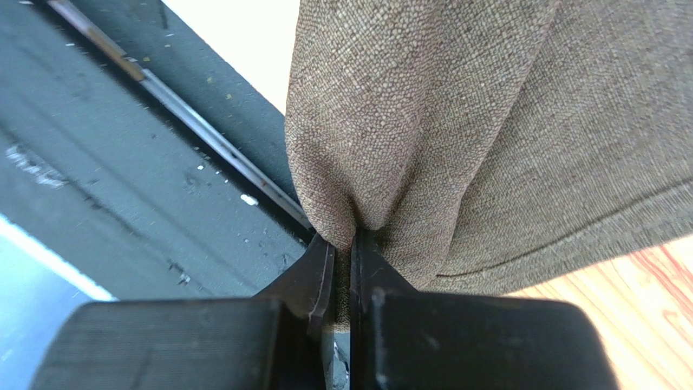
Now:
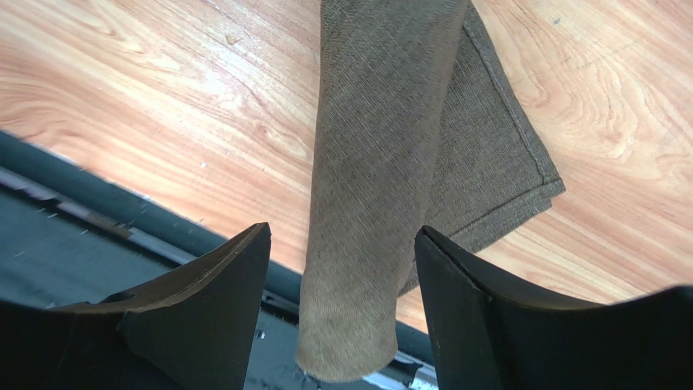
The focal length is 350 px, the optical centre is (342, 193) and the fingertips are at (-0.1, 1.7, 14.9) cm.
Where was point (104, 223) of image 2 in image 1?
[107, 48]
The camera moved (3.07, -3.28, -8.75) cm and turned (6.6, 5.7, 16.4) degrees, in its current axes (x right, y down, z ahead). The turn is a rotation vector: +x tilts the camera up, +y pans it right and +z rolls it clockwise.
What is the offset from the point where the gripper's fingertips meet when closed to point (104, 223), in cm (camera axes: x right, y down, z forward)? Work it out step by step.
Same point in image 1: (107, 48)
Lens distortion: small
Without the rotation = (107, 48) rotated by (-6.6, -5.7, -16.4) degrees = (33, 163)
Disparity in x = 33 - 104 = -71 px
Pixels from centre = 33 - 342 = -309 px
Depth = (focal length · move right - pixels from centre · move ahead) / disparity = (350 · 3.07 - (-309) · (-8.75)) / (-71) = (1074.5 - 2703.75) / (-71) = -1629.25 / (-71) = 22.9 cm
Right of the camera ≈ -15.7 cm
Down from the camera ≈ 2.0 cm
From the fingertips = (right, down, depth) - fingertips = (-15.7, 2.0, 22.9) - (-0.1, 1.7, 14.9) = (-15.6, 0.3, 8.0) cm
If I closed now, would that point be between the fingertips? no
